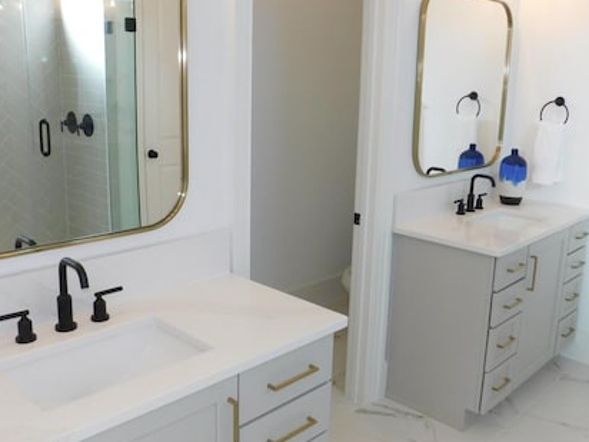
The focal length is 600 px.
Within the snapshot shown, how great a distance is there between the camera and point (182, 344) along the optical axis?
61.9 inches

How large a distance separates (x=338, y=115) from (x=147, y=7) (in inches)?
88.1

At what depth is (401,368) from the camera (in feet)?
8.87

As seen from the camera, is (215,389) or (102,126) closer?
(215,389)

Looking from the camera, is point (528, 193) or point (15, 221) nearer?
point (15, 221)

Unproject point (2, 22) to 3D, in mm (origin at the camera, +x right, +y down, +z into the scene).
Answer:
(-679, -463, 1415)

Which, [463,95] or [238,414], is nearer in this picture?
[238,414]

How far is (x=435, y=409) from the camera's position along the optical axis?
8.56 feet

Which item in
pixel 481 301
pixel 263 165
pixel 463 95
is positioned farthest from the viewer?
pixel 263 165

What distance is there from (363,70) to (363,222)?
0.63 metres

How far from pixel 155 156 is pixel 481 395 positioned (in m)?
1.64

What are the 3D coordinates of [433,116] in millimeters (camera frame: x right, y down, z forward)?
(640, -479, 2698)

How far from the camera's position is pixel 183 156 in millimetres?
1801

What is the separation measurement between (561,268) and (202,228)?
6.04ft

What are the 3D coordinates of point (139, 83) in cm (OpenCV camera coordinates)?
(-43, -38, 167)

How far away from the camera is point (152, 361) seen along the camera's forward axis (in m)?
1.61

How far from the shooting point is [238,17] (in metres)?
1.83

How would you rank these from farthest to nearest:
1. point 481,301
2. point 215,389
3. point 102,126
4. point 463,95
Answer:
point 463,95
point 481,301
point 102,126
point 215,389

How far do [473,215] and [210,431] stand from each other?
1.86 metres

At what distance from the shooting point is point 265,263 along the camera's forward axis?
3.55m

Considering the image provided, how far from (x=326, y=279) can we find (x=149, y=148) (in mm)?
2362

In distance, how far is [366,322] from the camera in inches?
104

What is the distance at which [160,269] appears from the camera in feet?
5.88
